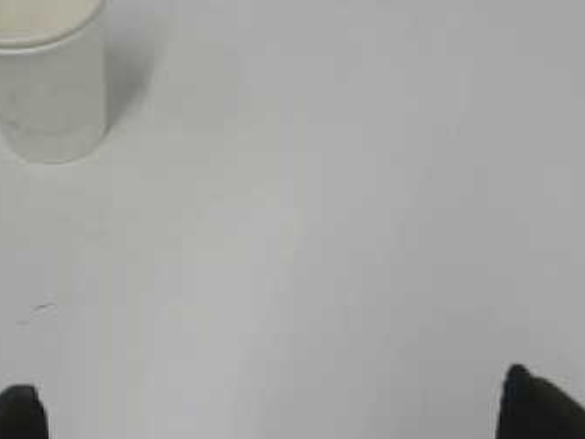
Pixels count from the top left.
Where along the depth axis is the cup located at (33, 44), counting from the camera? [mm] I'd say 346 millimeters.
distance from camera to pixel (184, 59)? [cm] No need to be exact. It's roughly 47 centimeters from the lens.
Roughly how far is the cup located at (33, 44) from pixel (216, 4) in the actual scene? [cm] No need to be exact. They're about 17 centimeters apart.
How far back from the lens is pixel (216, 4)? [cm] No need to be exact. Pixel (216, 4) sits about 49 centimeters away.
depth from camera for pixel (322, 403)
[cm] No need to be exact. Roughly 35 centimeters.
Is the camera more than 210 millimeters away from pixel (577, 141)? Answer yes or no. Yes
